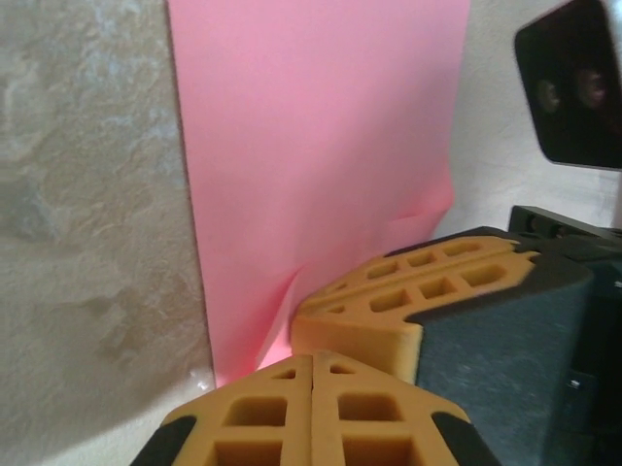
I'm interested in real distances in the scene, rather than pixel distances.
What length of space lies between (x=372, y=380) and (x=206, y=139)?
0.058m

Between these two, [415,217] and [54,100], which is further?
[415,217]

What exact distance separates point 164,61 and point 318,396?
6.5cm

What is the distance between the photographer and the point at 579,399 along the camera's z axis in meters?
0.086

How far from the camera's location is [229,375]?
3.94 inches

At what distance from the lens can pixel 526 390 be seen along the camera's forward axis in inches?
3.18

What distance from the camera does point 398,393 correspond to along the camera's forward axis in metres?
0.070

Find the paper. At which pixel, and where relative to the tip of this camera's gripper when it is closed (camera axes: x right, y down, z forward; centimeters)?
[311,146], offset (0.0, -5.5, 0.0)

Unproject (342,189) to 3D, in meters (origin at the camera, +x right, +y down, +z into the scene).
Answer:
(0.010, -0.011, 0.106)

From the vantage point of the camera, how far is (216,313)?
0.297 ft

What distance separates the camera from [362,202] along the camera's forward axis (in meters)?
0.114

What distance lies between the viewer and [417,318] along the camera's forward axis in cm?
8.3

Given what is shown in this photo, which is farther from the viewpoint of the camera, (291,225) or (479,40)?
(479,40)

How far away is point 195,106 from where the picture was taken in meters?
0.071

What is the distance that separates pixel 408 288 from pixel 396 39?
0.066m

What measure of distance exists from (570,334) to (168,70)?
0.093 m

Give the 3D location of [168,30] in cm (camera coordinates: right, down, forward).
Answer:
(-2.4, -3.4, 6.4)

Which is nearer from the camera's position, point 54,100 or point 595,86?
point 54,100
